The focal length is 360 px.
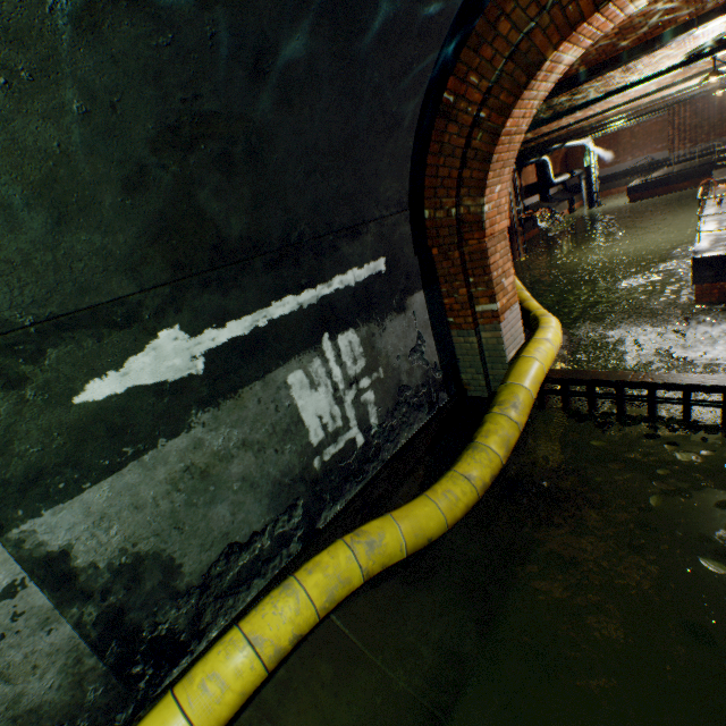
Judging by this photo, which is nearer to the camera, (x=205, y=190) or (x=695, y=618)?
(x=205, y=190)

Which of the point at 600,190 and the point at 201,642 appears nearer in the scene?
the point at 201,642

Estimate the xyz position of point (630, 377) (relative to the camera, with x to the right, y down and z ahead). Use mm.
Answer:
(3087, 164, 4195)

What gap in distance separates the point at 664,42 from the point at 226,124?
7924 millimetres

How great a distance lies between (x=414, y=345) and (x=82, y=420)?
3324 mm

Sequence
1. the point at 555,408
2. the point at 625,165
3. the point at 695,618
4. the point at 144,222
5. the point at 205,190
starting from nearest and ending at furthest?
the point at 144,222 → the point at 205,190 → the point at 695,618 → the point at 555,408 → the point at 625,165

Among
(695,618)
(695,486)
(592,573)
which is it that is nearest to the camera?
(695,618)

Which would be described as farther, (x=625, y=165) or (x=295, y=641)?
(x=625, y=165)

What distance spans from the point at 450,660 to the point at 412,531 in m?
0.93

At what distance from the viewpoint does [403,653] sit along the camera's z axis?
9.15ft

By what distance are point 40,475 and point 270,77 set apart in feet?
8.88

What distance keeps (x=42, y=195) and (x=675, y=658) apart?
15.2 ft

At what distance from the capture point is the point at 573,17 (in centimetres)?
297

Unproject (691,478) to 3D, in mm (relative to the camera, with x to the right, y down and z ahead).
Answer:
(3267, 1145, 3611)

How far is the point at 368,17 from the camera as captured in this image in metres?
2.45

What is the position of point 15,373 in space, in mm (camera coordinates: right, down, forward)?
(-1815, 56, 1895)

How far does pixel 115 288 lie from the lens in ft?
7.05

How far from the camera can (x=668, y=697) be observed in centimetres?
226

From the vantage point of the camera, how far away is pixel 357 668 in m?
2.75

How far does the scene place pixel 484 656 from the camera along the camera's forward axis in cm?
275

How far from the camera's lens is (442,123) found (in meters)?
3.81

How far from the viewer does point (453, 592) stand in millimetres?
3123

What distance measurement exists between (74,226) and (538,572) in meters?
4.21
